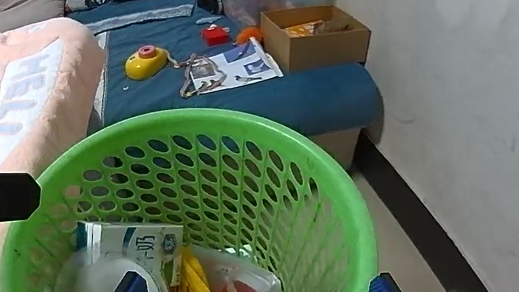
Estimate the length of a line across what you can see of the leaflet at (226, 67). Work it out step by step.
True size ≈ 23.4 cm
Edges: (187, 77), (271, 56)
Apparent size = √((271 - 187)² + (77 - 56)²) = 87 px
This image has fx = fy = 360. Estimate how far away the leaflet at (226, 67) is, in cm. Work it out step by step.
Depth = focal length · true size / apparent size = 360 · 23.4 / 87 = 96.8 cm
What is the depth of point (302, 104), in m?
0.882
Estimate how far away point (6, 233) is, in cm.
22.3
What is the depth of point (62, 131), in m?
0.351
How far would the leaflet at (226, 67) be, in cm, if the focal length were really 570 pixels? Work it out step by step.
Depth = focal length · true size / apparent size = 570 · 23.4 / 87 = 153.3 cm
